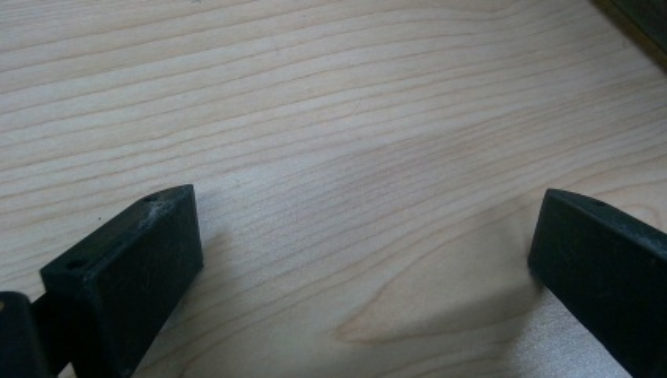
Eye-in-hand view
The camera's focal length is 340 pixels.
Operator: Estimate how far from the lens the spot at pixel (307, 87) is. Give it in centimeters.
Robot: about 12.4 cm
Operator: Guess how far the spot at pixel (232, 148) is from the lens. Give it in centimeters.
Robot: about 11.3 cm
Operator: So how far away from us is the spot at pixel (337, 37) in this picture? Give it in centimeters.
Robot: about 13.4 cm
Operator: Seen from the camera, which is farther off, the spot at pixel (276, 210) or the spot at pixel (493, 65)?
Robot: the spot at pixel (493, 65)
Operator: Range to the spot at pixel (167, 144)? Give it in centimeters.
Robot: about 11.4 cm
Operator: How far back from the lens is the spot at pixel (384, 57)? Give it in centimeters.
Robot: about 13.0 cm
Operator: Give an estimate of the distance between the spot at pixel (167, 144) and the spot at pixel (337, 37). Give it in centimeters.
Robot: about 7.5 cm
